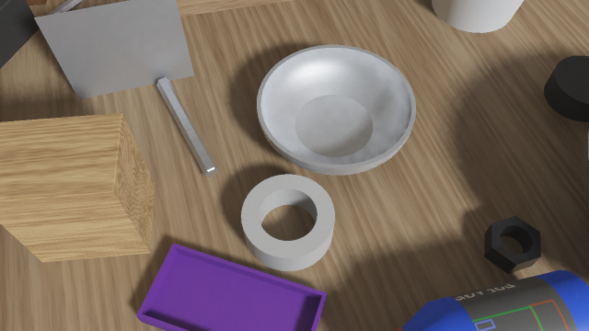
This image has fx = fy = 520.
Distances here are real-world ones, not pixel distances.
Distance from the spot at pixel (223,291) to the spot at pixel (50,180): 10.3 cm
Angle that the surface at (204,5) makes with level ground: 90°
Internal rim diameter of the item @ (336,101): 9.1 cm
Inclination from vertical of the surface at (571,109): 0°
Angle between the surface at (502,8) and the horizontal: 81°
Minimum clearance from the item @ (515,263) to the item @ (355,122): 6.5 cm
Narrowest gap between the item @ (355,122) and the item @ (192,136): 3.5 cm
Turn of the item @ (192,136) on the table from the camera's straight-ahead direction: 28°
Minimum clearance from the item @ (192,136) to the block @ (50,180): 2.8 cm
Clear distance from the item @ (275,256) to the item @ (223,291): 0.7 cm
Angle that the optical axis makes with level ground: 57°
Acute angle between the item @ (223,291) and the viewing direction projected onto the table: 71°
